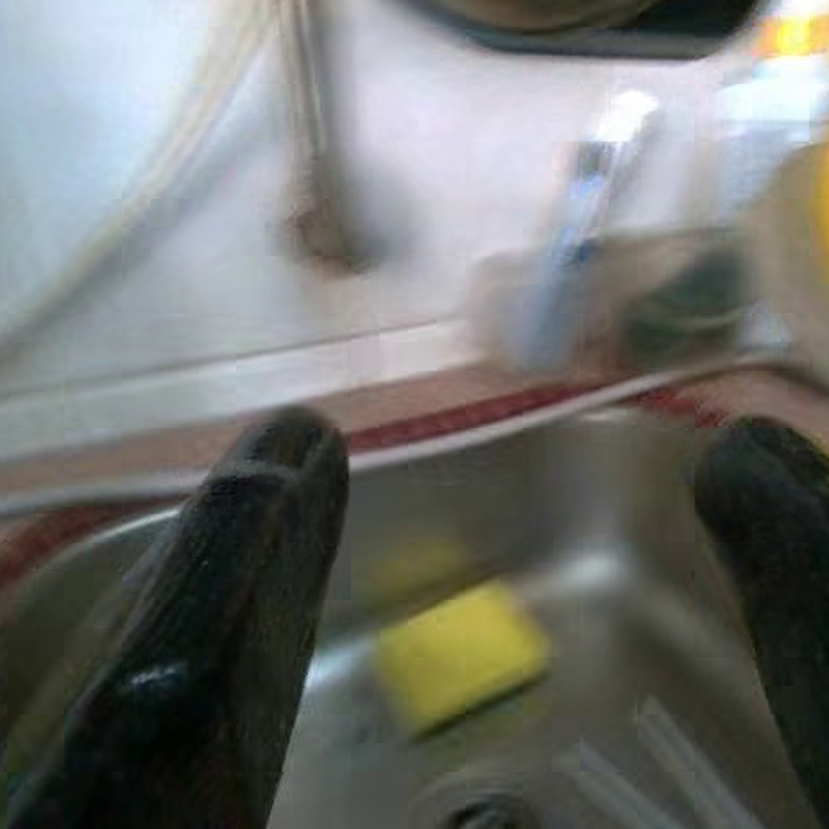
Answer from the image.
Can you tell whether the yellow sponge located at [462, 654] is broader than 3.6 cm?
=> yep
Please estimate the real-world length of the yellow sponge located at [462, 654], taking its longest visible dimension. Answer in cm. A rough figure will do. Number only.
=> 10
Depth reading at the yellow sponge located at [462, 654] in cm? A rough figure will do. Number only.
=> 45
